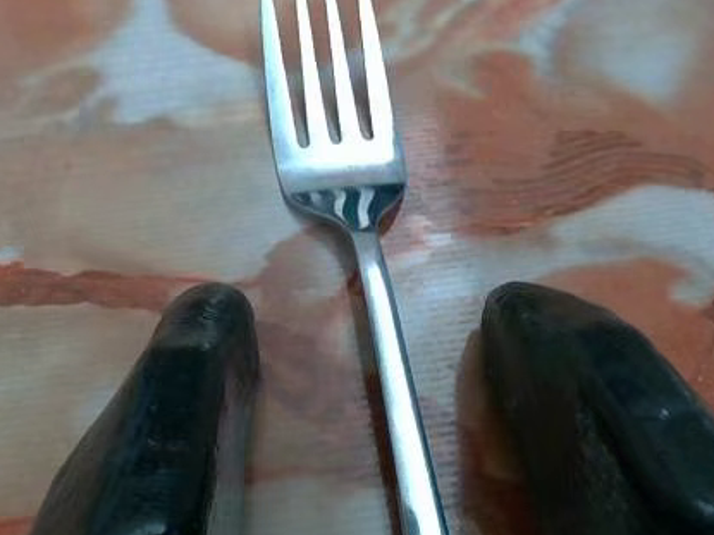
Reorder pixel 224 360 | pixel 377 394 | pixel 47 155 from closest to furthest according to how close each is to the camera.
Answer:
pixel 224 360 < pixel 377 394 < pixel 47 155

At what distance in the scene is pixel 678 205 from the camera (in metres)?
0.124

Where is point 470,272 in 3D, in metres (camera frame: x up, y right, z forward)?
(-0.001, 0.018, 0.115)

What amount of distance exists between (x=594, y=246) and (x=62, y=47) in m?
0.111

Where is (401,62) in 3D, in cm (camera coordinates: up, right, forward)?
(4.1, 0.9, 13.9)

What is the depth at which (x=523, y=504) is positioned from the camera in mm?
95

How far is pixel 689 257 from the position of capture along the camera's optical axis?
0.388ft

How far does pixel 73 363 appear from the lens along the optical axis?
0.104m

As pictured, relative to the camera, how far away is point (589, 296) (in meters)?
0.114

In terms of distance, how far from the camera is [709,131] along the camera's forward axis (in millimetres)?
133

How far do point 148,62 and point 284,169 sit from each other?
0.042 metres

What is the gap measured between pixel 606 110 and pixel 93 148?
0.096m

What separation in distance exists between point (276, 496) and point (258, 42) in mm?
91

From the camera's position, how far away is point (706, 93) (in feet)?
0.453

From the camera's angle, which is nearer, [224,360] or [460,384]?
[224,360]

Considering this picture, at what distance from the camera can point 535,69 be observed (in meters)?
0.140

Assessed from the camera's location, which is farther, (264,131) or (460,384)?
(264,131)

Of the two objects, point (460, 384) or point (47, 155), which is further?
point (47, 155)

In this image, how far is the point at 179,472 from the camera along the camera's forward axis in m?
0.060

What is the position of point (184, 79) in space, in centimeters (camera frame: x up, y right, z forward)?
(3.7, -3.4, 13.6)

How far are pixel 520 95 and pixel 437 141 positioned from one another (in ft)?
0.067

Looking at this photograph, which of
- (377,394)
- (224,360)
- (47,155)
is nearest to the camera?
(224,360)

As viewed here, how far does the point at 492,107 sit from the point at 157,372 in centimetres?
8.6
